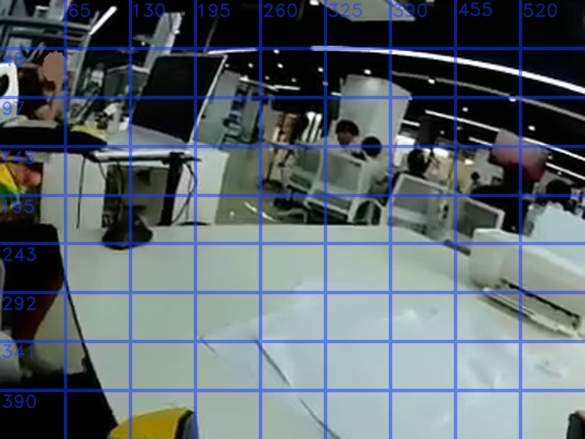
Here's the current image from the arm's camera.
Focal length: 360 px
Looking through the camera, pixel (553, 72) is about 3.21m away.
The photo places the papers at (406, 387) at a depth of 0.37m.
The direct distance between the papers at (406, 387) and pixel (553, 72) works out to 4.55m.
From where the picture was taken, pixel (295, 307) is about 0.52m away.
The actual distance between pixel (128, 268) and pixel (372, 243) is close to 0.68m.
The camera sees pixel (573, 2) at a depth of 1.94m.
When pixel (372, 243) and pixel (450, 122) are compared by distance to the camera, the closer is pixel (372, 243).
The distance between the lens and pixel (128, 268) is 0.51m.
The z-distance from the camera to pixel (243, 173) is 5.40m.
